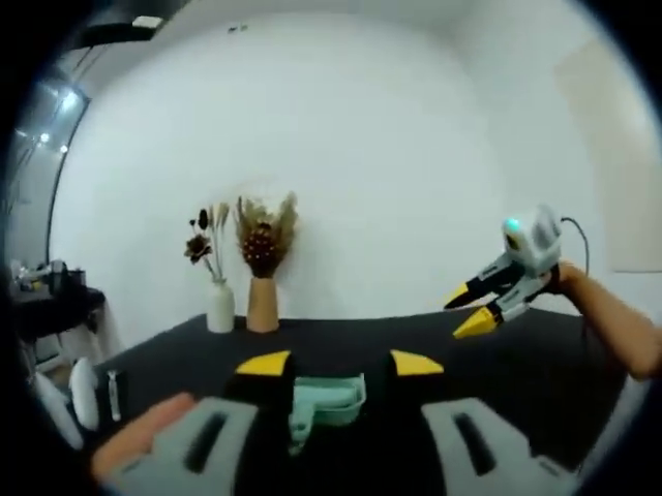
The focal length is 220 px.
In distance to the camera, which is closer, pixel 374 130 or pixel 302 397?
pixel 302 397

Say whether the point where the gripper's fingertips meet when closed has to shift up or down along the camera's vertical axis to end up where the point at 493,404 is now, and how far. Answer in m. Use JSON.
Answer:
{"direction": "down", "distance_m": 0.152}

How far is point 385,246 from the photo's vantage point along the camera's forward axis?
2.272 ft

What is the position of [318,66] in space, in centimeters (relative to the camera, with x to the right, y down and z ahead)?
(-10.1, -80.8, 69.5)

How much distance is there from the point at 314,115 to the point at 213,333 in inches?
30.52

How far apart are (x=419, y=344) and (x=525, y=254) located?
1.080ft

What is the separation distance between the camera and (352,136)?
694 mm

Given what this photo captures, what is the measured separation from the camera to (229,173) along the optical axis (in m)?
0.646

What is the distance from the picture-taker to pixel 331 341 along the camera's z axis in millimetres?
474

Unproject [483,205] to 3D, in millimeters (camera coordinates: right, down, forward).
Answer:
(589, -188, 745)

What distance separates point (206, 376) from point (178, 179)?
0.721 metres

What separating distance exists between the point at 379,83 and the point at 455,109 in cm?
37.8

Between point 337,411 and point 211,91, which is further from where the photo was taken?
point 211,91

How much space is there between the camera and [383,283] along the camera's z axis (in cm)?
68.8

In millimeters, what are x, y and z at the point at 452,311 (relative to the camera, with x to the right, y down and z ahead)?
(408, 223, 699)

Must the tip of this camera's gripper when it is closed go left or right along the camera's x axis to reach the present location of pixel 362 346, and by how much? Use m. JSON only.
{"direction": "right", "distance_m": 0.050}

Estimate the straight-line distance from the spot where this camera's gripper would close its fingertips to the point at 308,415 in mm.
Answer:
121

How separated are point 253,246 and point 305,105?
1.895 ft

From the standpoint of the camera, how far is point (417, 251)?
704 mm

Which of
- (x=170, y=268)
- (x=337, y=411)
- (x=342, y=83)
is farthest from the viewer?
(x=342, y=83)

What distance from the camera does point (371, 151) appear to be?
699 millimetres

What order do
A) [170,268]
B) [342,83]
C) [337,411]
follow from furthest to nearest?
[342,83], [170,268], [337,411]

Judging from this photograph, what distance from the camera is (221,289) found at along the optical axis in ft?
1.567

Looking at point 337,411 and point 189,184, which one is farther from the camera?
point 189,184

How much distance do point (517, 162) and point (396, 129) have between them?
26.63 inches

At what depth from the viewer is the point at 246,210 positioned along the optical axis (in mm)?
584

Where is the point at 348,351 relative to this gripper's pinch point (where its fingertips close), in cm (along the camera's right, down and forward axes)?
(1.7, 15.9, 29.0)
